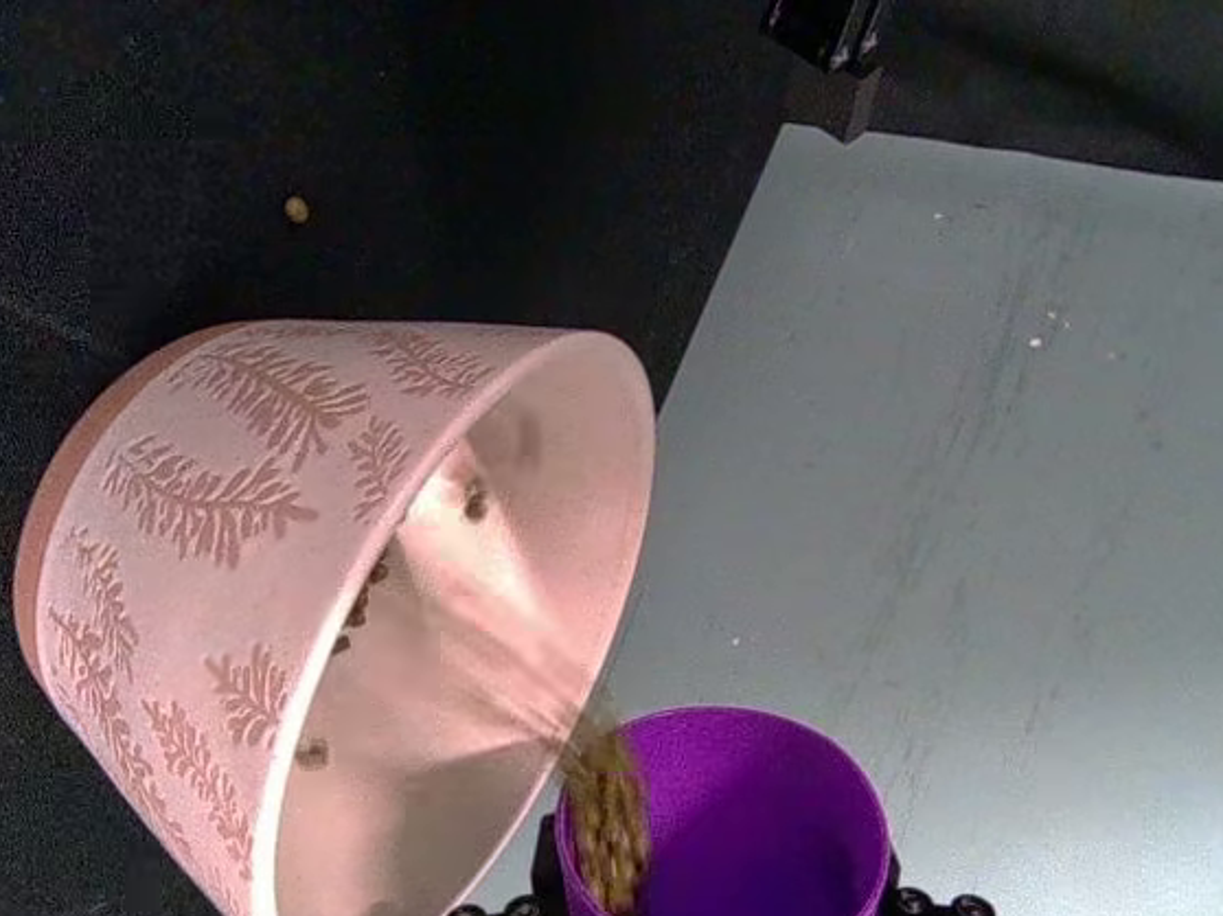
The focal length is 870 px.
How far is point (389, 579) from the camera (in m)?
0.235
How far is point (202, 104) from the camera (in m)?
0.156
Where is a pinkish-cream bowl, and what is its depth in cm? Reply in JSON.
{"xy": [213, 548], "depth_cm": 12.8}
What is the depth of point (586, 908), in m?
0.129
